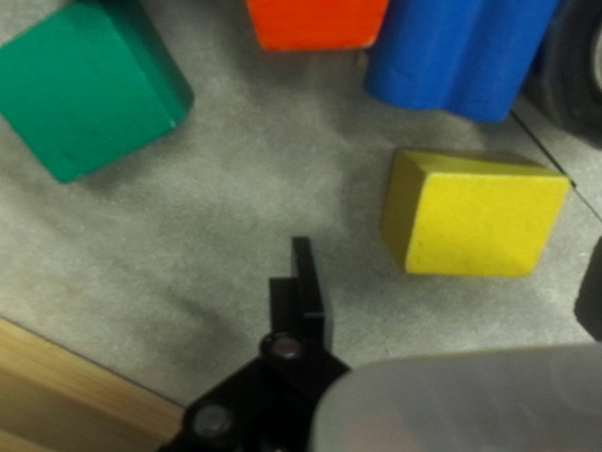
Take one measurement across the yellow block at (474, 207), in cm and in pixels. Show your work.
True span ~ 3.7 cm
Edge pixels: (471, 275), (477, 152)
Span in pixels = sqrt((477 - 471)**2 + (275 - 152)**2) = 123 px
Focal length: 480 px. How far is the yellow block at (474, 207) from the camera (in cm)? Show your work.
Depth = focal length * true span / span in pixels = 480 * 3.7 / 123 = 14.4 cm
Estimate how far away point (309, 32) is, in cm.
10.1
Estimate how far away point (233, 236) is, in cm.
17.8
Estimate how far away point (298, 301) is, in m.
0.12
